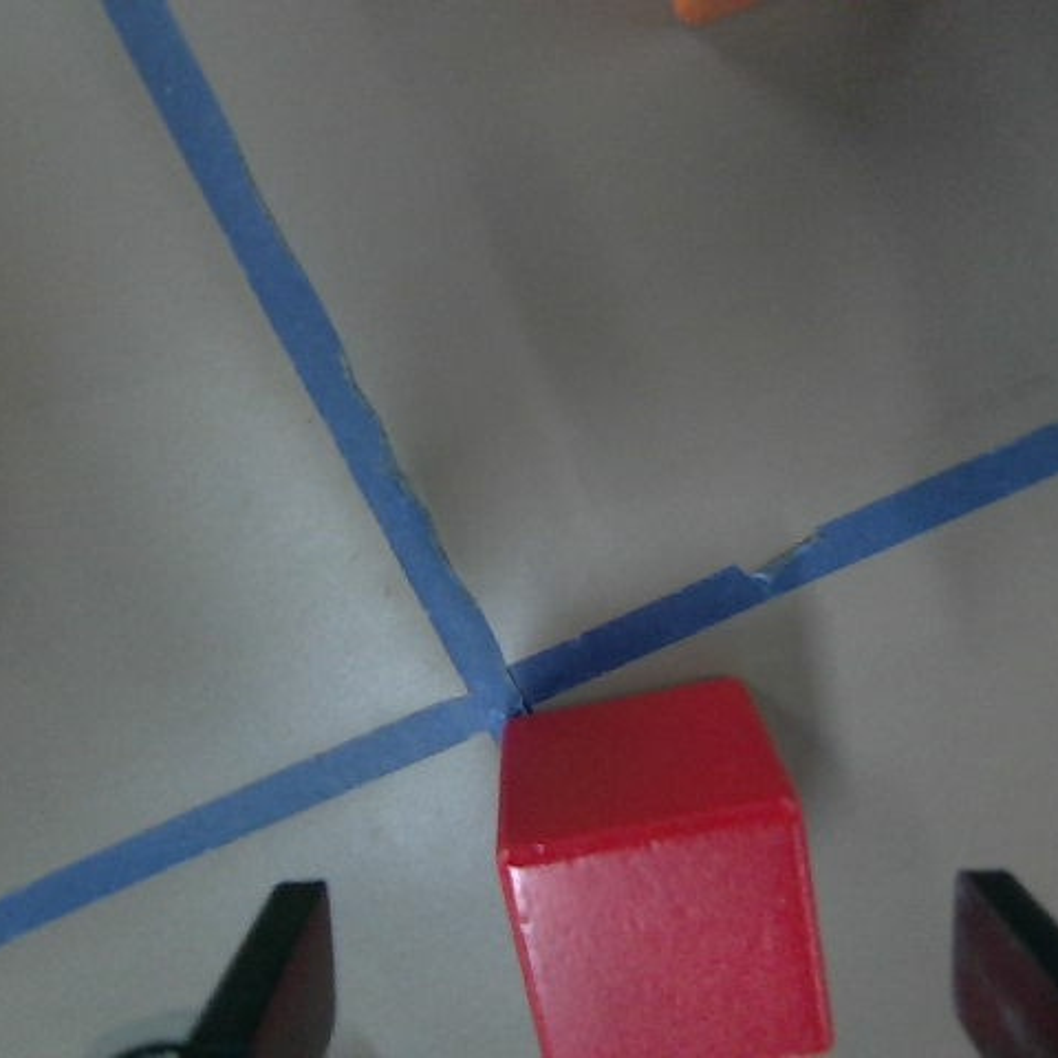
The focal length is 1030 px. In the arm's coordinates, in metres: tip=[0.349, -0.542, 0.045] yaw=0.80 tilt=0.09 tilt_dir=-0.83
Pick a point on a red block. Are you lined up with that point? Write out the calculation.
Red block: pixel (660, 891)
Where the gripper would land: (635, 896)
Offset right in the image ≈ 0.004 m
Offset up in the image ≈ 0.001 m
Image right, in the arm's axes = (cos(yaw), sin(yaw)) = (cos(0.80), sin(0.80)) = (0.697, 0.717)
Image up, in the arm's axes = (-sin(yaw), cos(yaw)) = (-0.717, 0.697)
Move = offset right × image right + offset up × image up = 0.004 × (0.697, 0.717) + 0.001 × (-0.717, 0.697) = (0.002, 0.004) m
Target = tip + move = (0.349, -0.542) + (0.002, 0.004) = (0.351, -0.538) m
Distance to move = √(0.002² + 0.004²) = 0.004 m
Lined up (within 0.02 m)? 0.004 < 0.02, so yes
